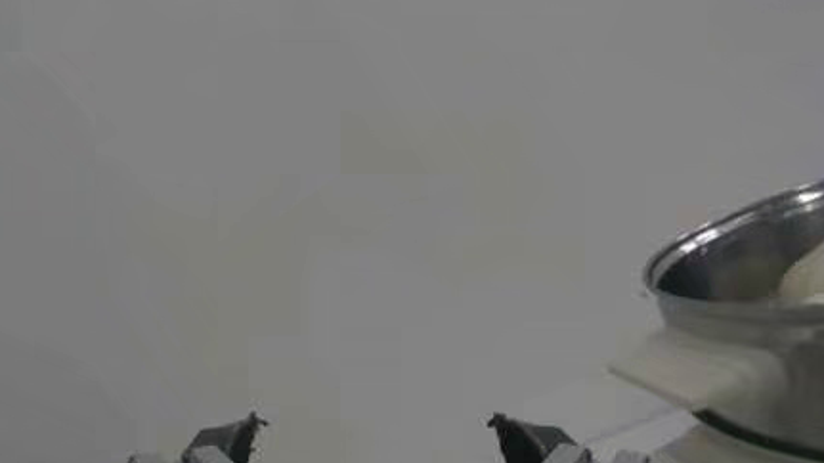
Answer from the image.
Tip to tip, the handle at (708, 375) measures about 7.8cm.
